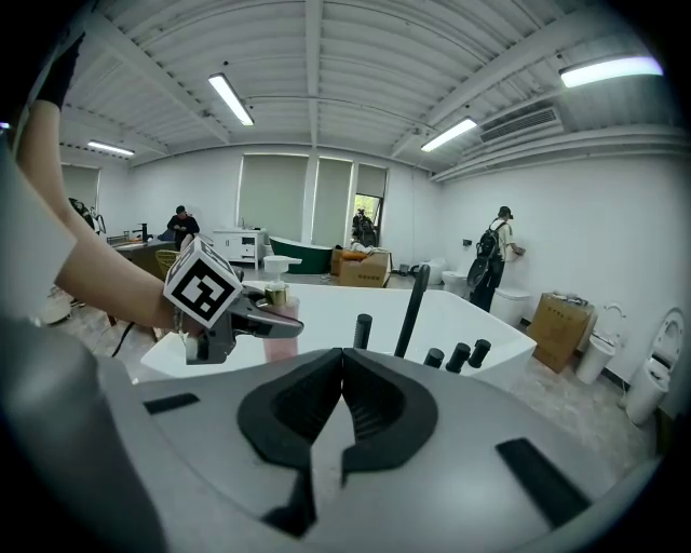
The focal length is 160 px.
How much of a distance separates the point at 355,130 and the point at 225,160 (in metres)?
2.934

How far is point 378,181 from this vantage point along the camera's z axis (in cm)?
347.8

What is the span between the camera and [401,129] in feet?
7.274

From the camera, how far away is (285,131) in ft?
8.232

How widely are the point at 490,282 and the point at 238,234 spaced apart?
171.71 inches

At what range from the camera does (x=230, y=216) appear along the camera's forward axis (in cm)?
314.4

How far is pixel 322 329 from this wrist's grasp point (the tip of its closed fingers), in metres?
0.961

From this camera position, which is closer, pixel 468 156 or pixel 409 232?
pixel 468 156

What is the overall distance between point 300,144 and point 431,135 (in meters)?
2.476

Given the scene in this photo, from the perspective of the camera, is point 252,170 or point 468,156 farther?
point 252,170

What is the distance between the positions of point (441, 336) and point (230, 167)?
4.677 metres

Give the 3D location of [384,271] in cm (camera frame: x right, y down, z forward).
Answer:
(62.2, -1.0, 256.9)

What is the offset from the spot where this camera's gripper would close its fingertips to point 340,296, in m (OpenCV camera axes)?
(-0.027, 0.098, 0.901)

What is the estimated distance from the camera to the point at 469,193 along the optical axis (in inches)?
106.68

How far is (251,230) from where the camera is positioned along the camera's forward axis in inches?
112.87

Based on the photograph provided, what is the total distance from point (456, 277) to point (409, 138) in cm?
247.1

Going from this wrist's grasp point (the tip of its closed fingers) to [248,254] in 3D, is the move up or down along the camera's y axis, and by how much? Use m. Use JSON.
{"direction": "up", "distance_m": 0.409}

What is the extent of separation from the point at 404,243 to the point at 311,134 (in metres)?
3.050

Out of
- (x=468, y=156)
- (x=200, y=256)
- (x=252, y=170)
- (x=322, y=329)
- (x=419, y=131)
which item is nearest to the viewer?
(x=200, y=256)

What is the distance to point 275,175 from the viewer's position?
3.114 m

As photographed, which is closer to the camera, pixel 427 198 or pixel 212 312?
pixel 212 312

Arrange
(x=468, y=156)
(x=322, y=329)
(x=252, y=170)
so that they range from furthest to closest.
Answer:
(x=252, y=170) → (x=468, y=156) → (x=322, y=329)

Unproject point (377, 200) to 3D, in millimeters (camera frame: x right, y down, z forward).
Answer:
(753, -1730, 3702)

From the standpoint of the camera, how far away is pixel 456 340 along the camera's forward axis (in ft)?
2.976

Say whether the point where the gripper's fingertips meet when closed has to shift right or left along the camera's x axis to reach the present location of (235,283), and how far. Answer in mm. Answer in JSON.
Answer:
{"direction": "left", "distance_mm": 105}

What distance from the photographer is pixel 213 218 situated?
3076mm

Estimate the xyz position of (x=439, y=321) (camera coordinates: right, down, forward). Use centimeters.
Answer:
(68.5, 35.8, 106.9)
